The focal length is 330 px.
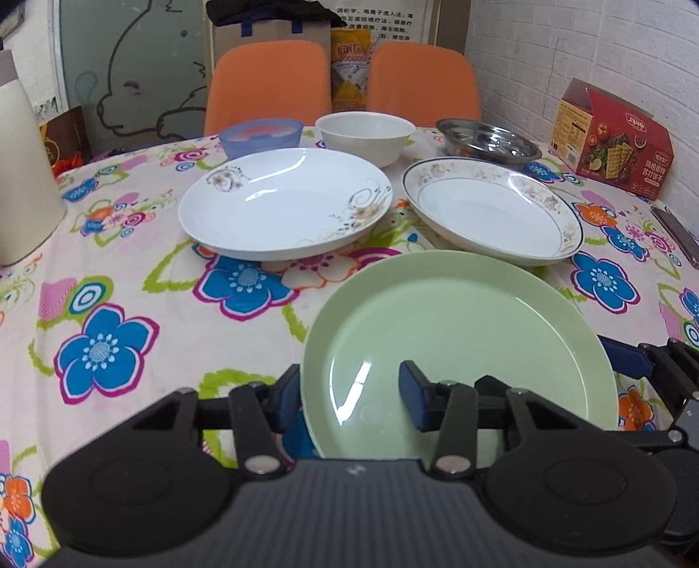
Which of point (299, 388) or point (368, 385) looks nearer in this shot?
point (299, 388)

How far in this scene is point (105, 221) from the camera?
0.271 meters

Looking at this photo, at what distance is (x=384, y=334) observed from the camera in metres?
0.191

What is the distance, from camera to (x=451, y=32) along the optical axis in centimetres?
103.0

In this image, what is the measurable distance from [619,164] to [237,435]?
633 millimetres

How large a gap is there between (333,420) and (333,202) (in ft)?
0.659

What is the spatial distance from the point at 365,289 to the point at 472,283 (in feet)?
0.258

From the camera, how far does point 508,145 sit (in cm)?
38.3

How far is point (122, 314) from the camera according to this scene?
18.7cm

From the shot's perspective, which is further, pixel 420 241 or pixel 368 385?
pixel 420 241

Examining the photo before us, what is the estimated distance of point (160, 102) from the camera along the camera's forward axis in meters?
1.086

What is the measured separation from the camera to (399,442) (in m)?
0.144

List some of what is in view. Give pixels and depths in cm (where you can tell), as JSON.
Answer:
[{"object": "gold-rimmed deep plate", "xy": [494, 210], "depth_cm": 31.0}, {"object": "green plate", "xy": [458, 332], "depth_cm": 19.4}, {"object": "blue plastic bowl", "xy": [261, 136]}, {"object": "red cracker box", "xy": [611, 140], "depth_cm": 37.3}, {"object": "steel bowl", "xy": [489, 141], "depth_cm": 39.6}, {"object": "white bowl", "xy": [364, 136]}]

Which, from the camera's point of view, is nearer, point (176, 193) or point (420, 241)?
point (420, 241)

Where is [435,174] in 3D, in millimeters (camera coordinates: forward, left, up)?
(316, -77, 121)

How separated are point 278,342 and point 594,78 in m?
0.893

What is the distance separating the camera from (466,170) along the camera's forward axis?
32.7 cm

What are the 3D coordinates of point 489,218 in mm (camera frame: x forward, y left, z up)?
(296, -126, 71)
